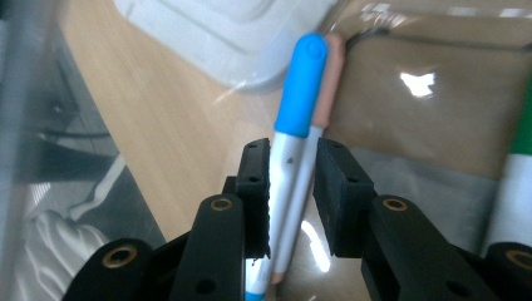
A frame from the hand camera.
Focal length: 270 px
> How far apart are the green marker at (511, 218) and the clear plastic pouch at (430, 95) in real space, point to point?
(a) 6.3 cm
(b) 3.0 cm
a
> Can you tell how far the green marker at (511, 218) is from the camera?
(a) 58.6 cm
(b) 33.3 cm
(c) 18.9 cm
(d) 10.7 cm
d
